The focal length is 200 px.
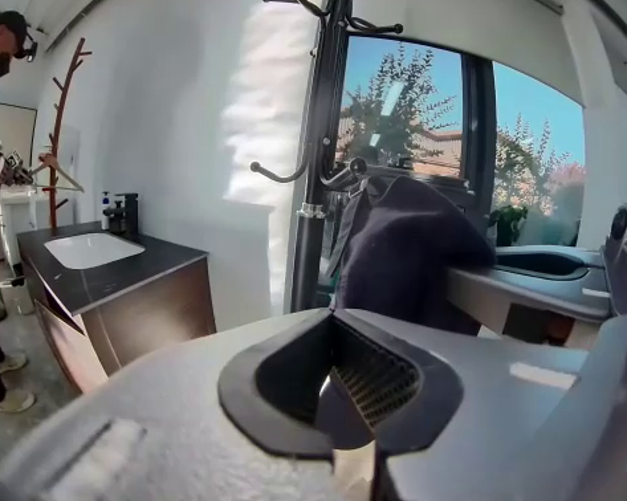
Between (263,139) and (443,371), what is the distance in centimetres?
65.7

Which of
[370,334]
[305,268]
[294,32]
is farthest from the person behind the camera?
[294,32]

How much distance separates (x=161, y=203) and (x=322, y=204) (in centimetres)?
70.7

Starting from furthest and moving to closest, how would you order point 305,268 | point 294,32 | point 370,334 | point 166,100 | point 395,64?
point 395,64
point 166,100
point 294,32
point 305,268
point 370,334

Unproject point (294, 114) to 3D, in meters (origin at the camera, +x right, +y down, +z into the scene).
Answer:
(-0.062, -0.405, 0.515)

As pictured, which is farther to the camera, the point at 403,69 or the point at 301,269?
the point at 403,69

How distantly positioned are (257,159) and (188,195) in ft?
0.98

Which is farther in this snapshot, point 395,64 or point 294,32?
point 395,64

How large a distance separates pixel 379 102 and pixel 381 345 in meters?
0.99

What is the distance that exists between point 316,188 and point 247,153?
0.38 metres

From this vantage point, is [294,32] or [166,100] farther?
[166,100]

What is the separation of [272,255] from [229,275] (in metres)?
0.18

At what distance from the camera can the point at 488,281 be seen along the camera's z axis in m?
0.09

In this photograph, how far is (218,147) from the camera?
0.58 meters

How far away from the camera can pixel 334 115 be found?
291 mm

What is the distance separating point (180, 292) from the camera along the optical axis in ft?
1.90

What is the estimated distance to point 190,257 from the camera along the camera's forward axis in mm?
624

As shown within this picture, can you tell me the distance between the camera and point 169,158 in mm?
623

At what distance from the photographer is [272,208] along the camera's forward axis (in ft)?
1.99

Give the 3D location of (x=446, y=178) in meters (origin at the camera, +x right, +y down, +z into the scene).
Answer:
(0.576, -0.298, 0.723)

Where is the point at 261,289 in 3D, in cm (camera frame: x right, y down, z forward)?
(-17.7, 13.7, 69.0)

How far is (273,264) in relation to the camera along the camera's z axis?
2.152 feet

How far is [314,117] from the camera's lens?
289mm
